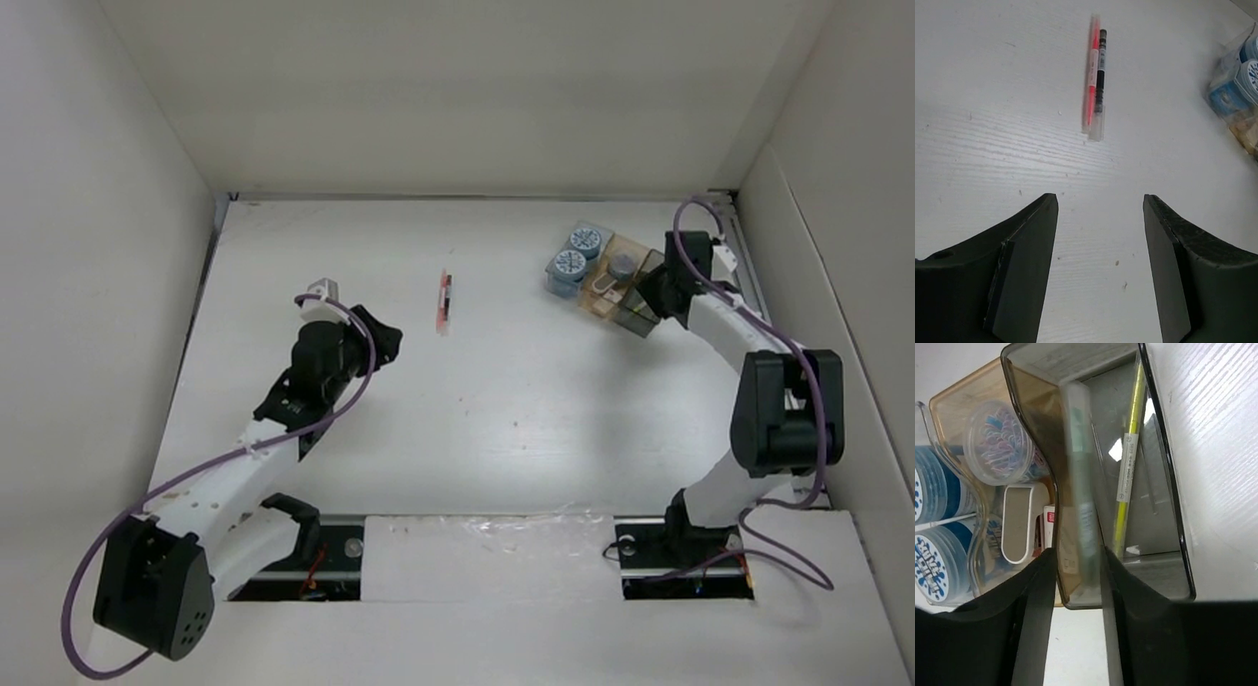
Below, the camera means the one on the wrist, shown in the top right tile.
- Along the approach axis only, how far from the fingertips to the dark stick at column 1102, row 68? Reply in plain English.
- The fingertips would draw level with the dark stick at column 1102, row 68 after a forward move of 0.229 m.
